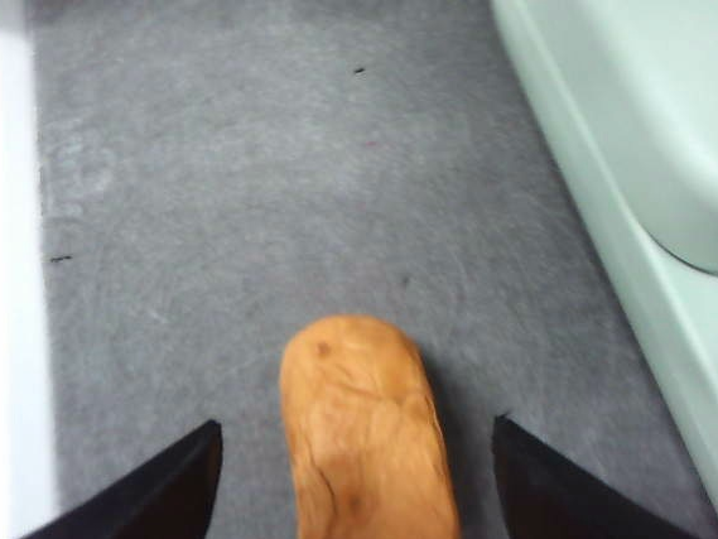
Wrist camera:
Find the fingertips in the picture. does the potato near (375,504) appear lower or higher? Lower
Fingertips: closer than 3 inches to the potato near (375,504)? Yes
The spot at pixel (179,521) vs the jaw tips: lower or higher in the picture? Lower
